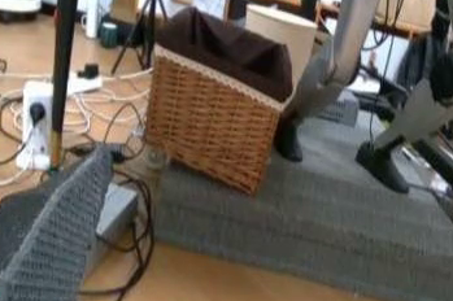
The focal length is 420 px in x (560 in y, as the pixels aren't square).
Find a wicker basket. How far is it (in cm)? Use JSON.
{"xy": [212, 122], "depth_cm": 95.9}
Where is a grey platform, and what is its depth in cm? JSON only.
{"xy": [321, 222], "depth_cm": 96.7}
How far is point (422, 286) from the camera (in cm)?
97.8
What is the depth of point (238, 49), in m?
1.296
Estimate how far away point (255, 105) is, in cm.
93.7
